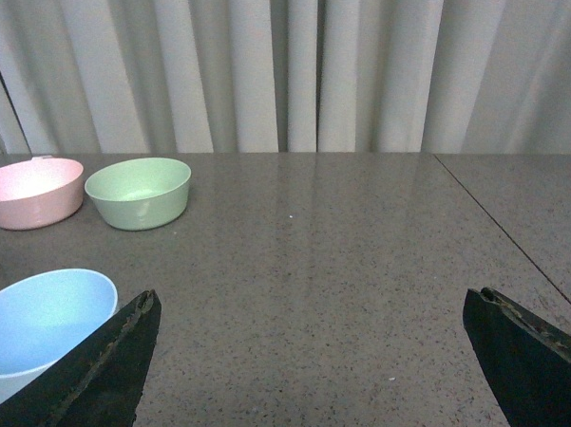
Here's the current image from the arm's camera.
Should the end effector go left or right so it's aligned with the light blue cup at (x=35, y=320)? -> Left, I think.
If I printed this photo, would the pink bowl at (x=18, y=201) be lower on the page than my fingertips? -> No.
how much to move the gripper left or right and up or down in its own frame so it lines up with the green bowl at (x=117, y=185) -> The in-plane displacement from the gripper axis to the green bowl at (x=117, y=185) amounts to 7.9in to the left and 5.4in down.
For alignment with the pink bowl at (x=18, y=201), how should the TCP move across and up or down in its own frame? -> To center the pink bowl at (x=18, y=201) on the tool axis, the gripper moves 10.9in to the left and 4.7in down.
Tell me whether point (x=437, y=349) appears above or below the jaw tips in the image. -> In the image, point (x=437, y=349) is below the jaw tips.
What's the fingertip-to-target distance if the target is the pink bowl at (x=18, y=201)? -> The gap is 16.0in.
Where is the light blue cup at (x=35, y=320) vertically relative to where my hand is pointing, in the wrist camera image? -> Approximately 4.2in down.
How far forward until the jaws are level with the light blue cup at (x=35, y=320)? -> Something like 3.7in.
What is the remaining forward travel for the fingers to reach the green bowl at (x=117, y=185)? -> 13.7in in the pointing direction.
